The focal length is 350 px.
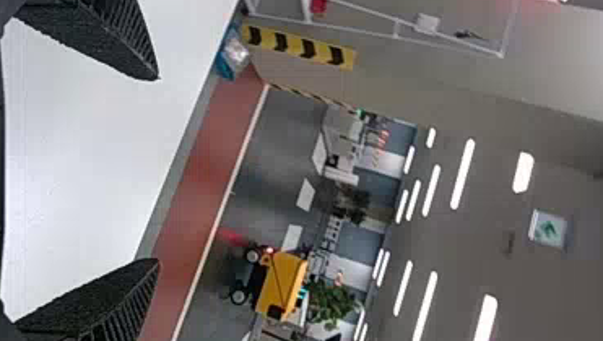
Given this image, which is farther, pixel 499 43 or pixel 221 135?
pixel 221 135

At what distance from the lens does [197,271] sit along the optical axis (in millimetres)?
3056

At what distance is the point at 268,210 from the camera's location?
485.9cm

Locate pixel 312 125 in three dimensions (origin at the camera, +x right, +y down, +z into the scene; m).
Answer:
(0.194, -0.764, 6.034)

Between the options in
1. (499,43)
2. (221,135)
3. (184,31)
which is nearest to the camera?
(184,31)

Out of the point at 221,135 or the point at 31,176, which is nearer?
the point at 31,176

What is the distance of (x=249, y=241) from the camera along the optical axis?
14.438 feet

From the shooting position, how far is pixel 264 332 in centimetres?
667.6

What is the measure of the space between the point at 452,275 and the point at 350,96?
3781mm

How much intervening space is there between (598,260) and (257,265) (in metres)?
3.270

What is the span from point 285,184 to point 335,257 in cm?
1006.0

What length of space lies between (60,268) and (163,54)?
0.275m

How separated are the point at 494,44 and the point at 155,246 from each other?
7.910 feet

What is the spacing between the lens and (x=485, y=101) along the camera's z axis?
214.6cm

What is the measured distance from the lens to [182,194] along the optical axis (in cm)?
236.8

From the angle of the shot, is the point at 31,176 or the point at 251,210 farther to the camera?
the point at 251,210

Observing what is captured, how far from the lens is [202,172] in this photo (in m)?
2.561

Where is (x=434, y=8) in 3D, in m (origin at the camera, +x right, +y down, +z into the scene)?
(0.833, -1.011, 2.188)

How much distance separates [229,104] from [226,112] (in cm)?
6.6

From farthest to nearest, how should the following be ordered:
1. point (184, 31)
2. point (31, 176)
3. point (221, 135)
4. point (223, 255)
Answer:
1. point (223, 255)
2. point (221, 135)
3. point (184, 31)
4. point (31, 176)

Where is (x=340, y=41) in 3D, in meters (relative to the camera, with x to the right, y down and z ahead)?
(0.248, -0.821, 2.233)

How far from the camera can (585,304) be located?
7.672 feet

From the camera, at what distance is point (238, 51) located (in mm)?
2187
